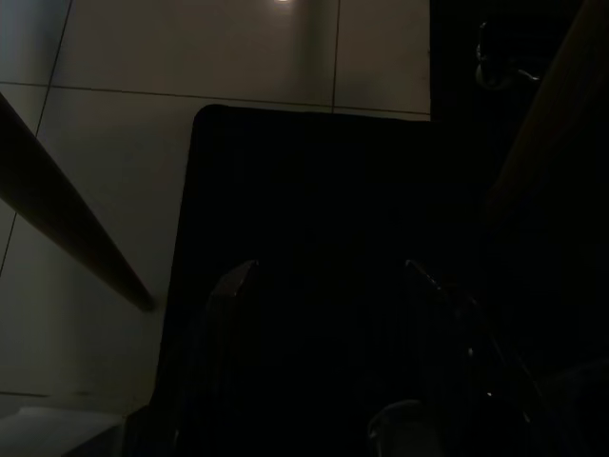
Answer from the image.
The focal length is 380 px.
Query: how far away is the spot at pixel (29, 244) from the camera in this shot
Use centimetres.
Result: The depth is 75.7 cm.
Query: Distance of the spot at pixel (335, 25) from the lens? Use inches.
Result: Estimated at 34.7 in.
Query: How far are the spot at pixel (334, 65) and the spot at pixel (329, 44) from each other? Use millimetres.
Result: Around 57 mm.
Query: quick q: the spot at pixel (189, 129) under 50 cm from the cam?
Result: Nope.
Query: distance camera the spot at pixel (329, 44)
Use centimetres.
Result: I'd estimate 86.8 cm.
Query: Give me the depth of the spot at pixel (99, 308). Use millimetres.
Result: 726 mm.
